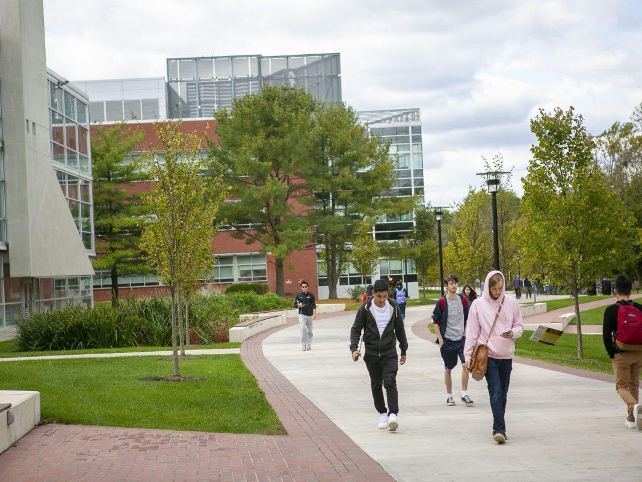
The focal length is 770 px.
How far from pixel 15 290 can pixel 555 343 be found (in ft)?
69.8

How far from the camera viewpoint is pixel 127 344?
22.2 metres

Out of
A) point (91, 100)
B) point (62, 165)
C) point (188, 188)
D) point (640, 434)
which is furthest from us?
point (91, 100)

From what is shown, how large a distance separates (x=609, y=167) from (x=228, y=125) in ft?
89.8

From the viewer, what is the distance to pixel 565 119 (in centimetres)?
1858

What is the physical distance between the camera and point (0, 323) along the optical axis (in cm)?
2975

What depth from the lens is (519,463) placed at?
6866 millimetres

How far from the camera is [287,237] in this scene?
149ft

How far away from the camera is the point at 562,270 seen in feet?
59.0

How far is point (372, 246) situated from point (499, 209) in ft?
32.6

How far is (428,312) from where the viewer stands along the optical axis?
39.8 m

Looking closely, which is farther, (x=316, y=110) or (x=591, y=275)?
(x=316, y=110)

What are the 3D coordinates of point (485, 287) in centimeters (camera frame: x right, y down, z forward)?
(173, 49, 806)

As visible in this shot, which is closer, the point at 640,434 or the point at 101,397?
the point at 640,434

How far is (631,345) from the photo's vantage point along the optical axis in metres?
8.43

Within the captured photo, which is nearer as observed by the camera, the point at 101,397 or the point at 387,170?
the point at 101,397

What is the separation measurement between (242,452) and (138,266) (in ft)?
125

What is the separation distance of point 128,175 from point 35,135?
13.6 meters

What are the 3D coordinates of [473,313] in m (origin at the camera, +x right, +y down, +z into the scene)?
(1.63, 0.78, 8.21)

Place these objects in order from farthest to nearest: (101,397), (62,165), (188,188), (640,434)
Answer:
(62,165), (188,188), (101,397), (640,434)

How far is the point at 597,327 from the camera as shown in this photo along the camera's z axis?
88.8ft

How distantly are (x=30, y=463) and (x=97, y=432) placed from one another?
4.79 ft

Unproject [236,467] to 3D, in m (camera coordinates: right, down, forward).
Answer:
(-0.77, 2.08, 7.02)
